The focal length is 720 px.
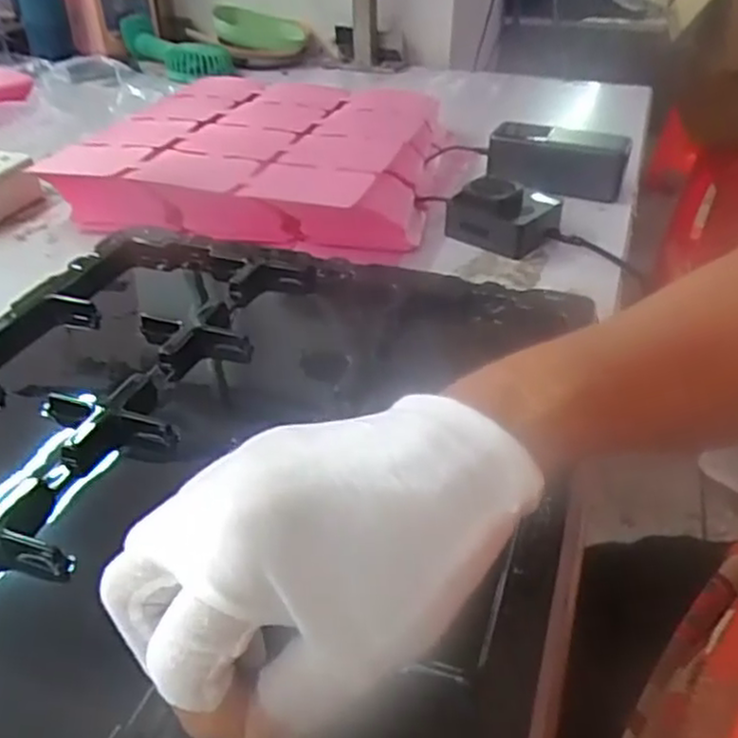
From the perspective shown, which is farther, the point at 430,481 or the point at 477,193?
the point at 477,193

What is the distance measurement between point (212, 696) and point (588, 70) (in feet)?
5.130

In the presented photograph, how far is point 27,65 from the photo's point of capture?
1020 mm

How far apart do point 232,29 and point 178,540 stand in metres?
1.018

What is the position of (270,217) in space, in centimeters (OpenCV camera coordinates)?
(-8.2, -12.6, 59.5)

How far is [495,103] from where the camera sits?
1.032 m

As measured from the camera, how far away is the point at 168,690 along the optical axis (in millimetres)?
200

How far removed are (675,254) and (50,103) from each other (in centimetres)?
161.2

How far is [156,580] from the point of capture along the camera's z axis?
0.215m

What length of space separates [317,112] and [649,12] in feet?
3.394

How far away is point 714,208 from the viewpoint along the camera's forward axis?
6.020 ft

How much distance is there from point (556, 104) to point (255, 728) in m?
1.039

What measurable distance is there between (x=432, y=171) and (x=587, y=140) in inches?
6.01

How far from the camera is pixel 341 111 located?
2.400 ft

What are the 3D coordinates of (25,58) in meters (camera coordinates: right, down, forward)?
(-0.494, -0.446, 1.027)

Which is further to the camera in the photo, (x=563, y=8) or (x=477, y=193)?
(x=563, y=8)

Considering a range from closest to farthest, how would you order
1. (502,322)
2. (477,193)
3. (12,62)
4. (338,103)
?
(502,322), (477,193), (338,103), (12,62)

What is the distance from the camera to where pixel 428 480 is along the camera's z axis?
207 mm

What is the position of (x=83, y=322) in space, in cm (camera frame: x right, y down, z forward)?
(-17.7, -2.9, 44.5)

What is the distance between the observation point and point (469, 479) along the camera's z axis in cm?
20.8

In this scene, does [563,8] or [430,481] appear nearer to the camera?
[430,481]

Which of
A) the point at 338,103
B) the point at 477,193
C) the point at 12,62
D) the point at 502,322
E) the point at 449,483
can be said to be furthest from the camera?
the point at 12,62

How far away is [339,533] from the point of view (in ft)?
0.644
